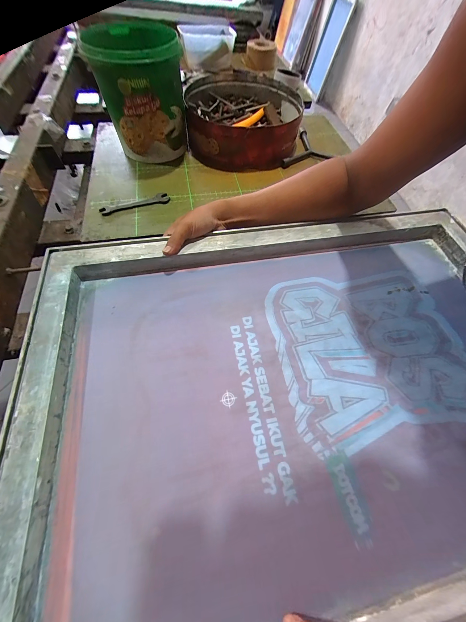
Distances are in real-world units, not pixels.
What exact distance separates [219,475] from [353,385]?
188mm

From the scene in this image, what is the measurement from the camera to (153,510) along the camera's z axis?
212 mm

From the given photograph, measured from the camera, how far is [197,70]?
0.67 m

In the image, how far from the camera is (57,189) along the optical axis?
2.736 feet

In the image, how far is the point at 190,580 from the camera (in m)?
0.19

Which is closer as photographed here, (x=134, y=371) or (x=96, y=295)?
(x=134, y=371)

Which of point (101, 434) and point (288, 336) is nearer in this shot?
point (101, 434)

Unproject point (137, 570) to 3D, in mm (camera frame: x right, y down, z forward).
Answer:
(-83, 226, 193)

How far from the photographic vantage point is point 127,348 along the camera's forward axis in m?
0.28

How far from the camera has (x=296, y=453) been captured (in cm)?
24.0

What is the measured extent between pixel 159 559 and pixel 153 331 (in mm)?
223

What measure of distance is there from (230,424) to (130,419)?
112 mm

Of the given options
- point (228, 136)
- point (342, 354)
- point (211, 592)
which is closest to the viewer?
point (211, 592)

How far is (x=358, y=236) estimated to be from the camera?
1.213ft

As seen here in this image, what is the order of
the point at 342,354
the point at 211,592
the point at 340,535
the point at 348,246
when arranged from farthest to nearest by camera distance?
the point at 348,246
the point at 342,354
the point at 340,535
the point at 211,592

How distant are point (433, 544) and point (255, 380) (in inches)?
8.81

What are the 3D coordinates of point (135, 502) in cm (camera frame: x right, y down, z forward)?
(-9.5, 18.6, 21.5)

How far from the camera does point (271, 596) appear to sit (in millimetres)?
191

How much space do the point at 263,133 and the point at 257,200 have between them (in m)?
0.18

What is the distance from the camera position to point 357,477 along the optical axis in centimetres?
23.3

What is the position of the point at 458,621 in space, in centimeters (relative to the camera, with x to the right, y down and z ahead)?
(17.4, 23.9, 17.0)

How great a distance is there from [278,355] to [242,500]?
6.19 inches
